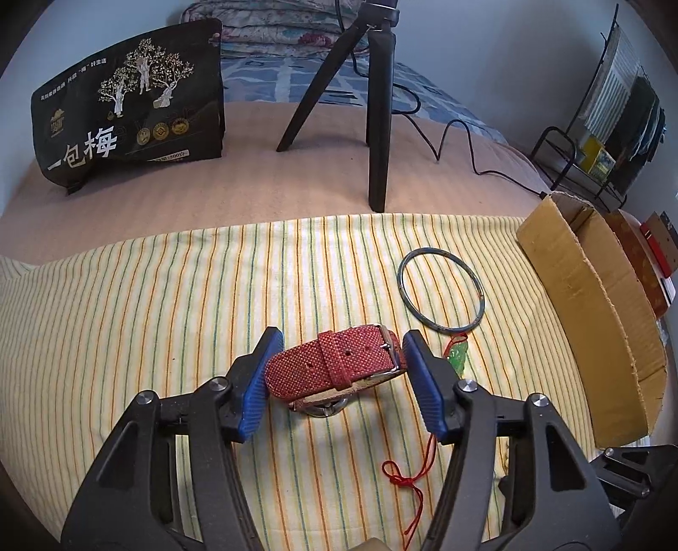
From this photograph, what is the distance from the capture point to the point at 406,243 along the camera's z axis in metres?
0.194

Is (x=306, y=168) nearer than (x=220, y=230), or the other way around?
(x=220, y=230)

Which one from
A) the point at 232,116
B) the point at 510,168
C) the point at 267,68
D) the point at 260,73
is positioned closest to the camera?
the point at 232,116

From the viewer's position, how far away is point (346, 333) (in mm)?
89

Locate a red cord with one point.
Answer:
(404, 481)

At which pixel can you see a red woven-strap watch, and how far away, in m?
(339, 367), 0.081 m

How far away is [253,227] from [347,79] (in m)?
0.610

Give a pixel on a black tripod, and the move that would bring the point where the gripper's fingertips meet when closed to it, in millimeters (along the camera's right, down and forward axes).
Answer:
[377, 106], offset (30, -161, 45)

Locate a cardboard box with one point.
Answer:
[593, 305]

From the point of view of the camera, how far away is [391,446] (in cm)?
10.8

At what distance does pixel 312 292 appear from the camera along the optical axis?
154 mm

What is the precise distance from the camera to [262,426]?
0.106 meters

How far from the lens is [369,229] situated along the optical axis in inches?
7.63

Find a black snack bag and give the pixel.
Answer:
(131, 106)

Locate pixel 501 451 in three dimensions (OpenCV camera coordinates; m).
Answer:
(0.100, 0.114, 0.108)

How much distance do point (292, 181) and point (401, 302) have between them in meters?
0.142

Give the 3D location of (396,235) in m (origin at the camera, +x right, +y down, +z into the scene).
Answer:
(0.043, -0.024, 0.197)

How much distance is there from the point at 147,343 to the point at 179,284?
43mm

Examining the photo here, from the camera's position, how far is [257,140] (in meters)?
0.260

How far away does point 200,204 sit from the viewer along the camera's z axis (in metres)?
0.185

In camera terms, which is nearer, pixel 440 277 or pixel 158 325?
pixel 158 325

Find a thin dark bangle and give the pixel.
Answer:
[441, 288]

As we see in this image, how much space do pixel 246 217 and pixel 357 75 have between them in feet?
2.206
